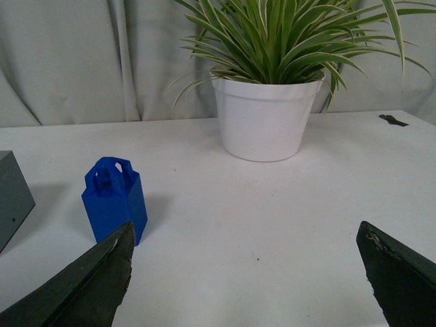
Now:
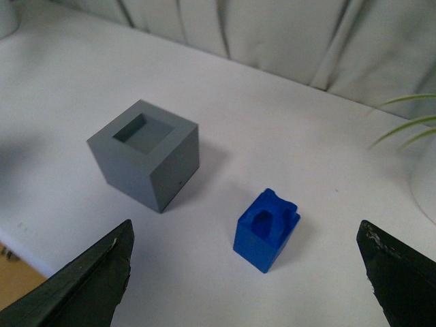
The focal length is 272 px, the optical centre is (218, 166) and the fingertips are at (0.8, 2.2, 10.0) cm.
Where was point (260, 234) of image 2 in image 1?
[106, 195]
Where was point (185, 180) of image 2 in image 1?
[21, 218]
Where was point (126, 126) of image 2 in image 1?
out of view
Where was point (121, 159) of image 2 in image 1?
out of view
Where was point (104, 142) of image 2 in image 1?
out of view
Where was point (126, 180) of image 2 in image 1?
out of view
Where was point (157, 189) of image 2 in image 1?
out of view
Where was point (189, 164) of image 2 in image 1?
[18, 196]
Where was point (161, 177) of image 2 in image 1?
out of view
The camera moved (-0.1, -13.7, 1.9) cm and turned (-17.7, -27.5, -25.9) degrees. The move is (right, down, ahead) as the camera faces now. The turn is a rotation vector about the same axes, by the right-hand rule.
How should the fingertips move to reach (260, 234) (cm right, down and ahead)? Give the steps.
Match in image 1: (106, 195)
Lens distortion: small
Without the rotation = (106, 195) rotated by (17.7, 27.5, 25.9) degrees = (255, 91)
Shift in y = 91 − 234 = -143 px
Pixels from centre = 91 − 166 = -75 px
Depth = (focal length × move down − pixels from centre × move ahead) ÷ shift = (272 × (-13.7) − (-75) × 1.9) ÷ (-143) = (-3726.4 − (-142.5)) ÷ (-143) = -3583.9 ÷ (-143) = 25.1 cm
Right of the camera = (x − centre x) × depth ÷ focal length = (260 − 218) × 25.1 ÷ 272 = 3.9 cm
Down from the camera = (y − centre y) × depth ÷ focal length = (234 − 166) × 25.1 ÷ 272 = 6.3 cm
Offset = (right, down, depth) − fingertips = (3.9, 6.3, 25.1) − (0.8, 2.2, 10.0) = (3.1, 4.1, 15.1) cm
If I closed now, would that point be between the fingertips? no
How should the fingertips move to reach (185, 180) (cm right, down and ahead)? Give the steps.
Match in image 1: (21, 218)
Lens distortion: small
Without the rotation = (21, 218) rotated by (17.7, 27.5, 25.9) degrees = (187, 82)
Shift in y = 82 − 180 = -98 px
Pixels from centre = 82 − 166 = -84 px
Depth = (focal length × move down − pixels from centre × move ahead) ÷ shift = (272 × (-13.7) − (-84) × 1.9) ÷ (-98) = (-3726.4 − (-159.6)) ÷ (-98) = -3566.8 ÷ (-98) = 36.4 cm
Right of the camera = (x − centre x) × depth ÷ focal length = (185 − 218) × 36.4 ÷ 272 = -4.4 cm
Down from the camera = (y − centre y) × depth ÷ focal length = (180 − 166) × 36.4 ÷ 272 = 1.9 cm
Offset = (right, down, depth) − fingertips = (-4.4, 1.9, 36.4) − (0.8, 2.2, 10.0) = (-5.2, -0.3, 26.4) cm
If I closed now, would that point be between the fingertips? no
